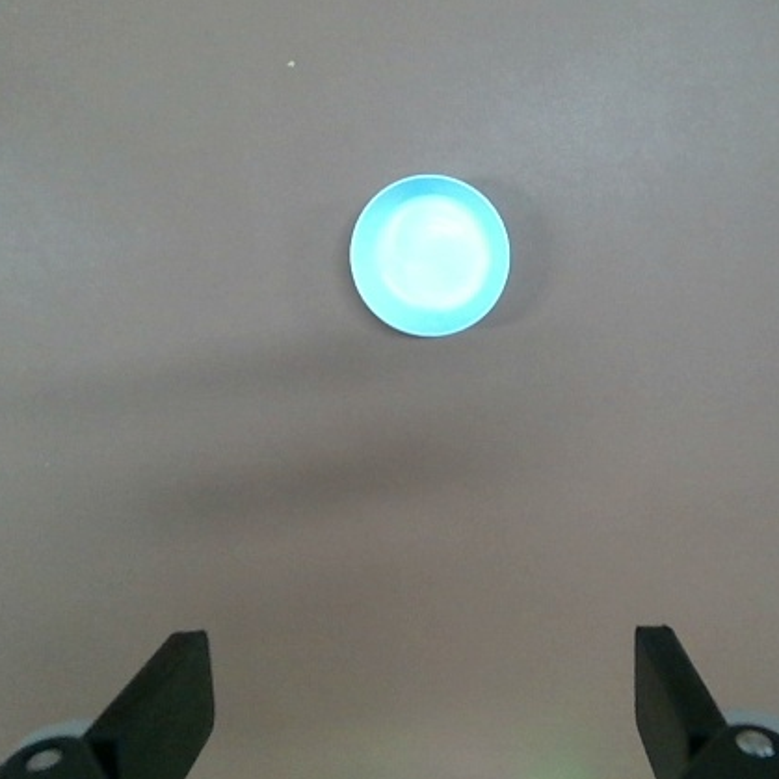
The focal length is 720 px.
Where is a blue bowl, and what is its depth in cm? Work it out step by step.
Position in the image: (432, 237)
Opposite edges: (429, 175), (429, 335)
Size in the image = 335 − 175 = 160 px
Physical size ≈ 12.3 cm
Depth = focal length × physical size / size in the image = 720 × 12.3 / 160 = 55.4 cm
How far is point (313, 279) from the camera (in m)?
0.59
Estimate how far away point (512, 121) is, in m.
0.56
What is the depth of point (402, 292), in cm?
58.2
